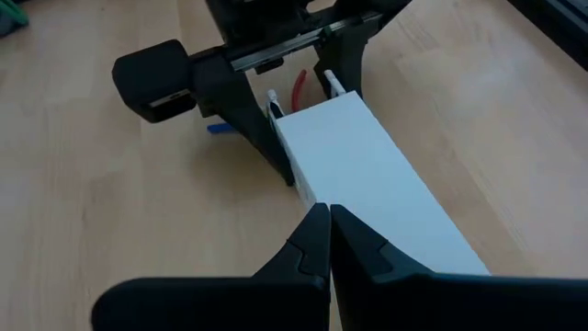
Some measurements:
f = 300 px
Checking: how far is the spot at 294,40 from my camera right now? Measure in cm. 19.2 cm.
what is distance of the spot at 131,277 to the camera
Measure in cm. 18.8 cm.
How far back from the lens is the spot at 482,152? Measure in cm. 20.7 cm.
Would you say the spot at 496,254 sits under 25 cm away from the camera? Yes.
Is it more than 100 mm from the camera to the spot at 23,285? Yes.
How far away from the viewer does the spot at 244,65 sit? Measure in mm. 184 mm.
